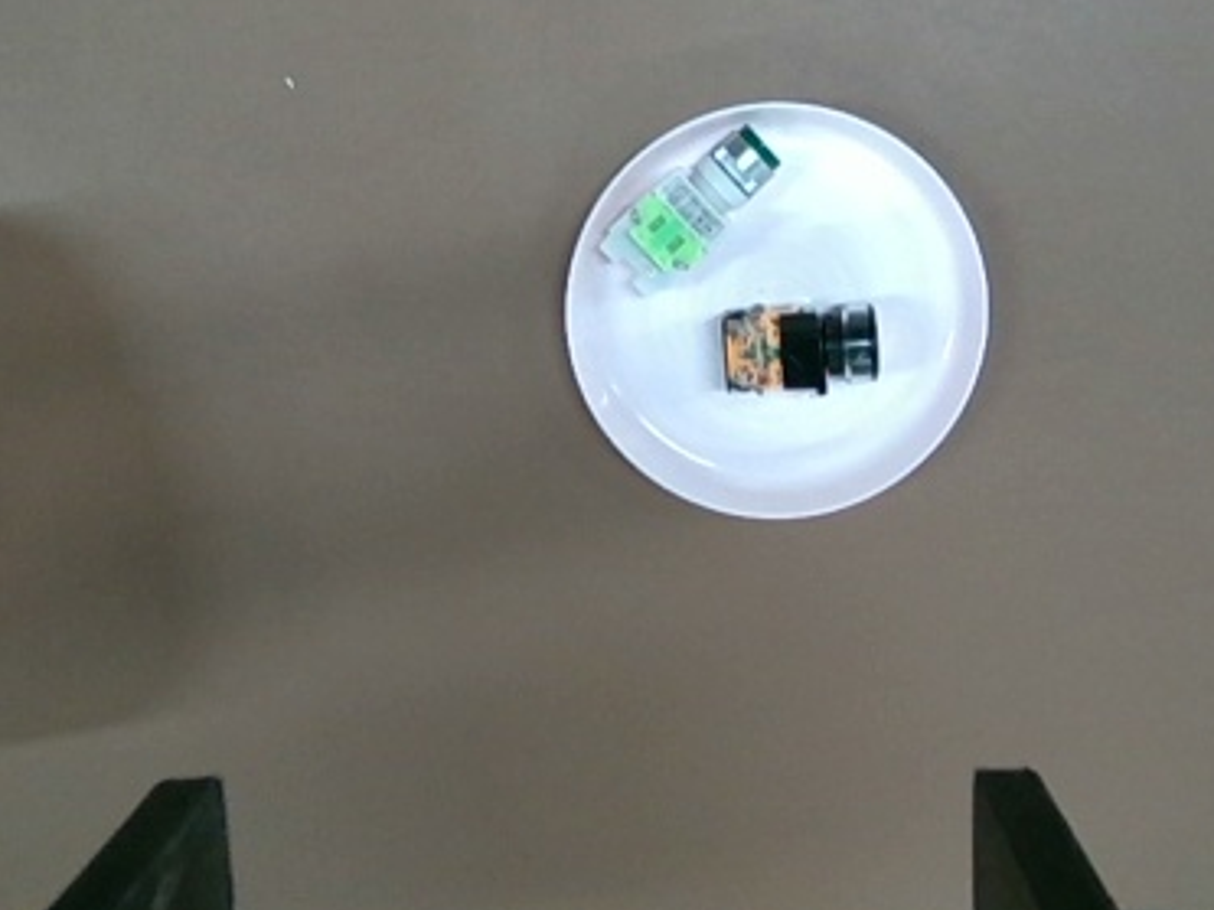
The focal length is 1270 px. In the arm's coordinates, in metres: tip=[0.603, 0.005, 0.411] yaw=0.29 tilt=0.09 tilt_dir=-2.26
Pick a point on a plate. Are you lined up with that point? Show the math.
Plate: at (853, 226)
Going straight down, the gripper lands at: (717, 321)
Offset right in the picture ≈ 0.059 m
Offset up in the picture ≈ 0.042 m
Picture right, in the arm's axes = (cos(yaw), sin(yaw)) = (cos(0.29), sin(0.29)) = (0.958, 0.286)
Picture up, in the arm's axes = (-sin(yaw), cos(yaw)) = (-0.286, 0.958)
Move = offset right · picture right + offset up · picture up = 0.059 · (0.958, 0.286) + 0.042 · (-0.286, 0.958) = (0.045, 0.057) m
Target = tip + move = (0.603, 0.005) + (0.045, 0.057) = (0.648, 0.062) m
Length of the move = √(0.045² + 0.057²) = 0.073 m
Lined up (within 0.02 m)? 0.073 ≥ 0.02, so no
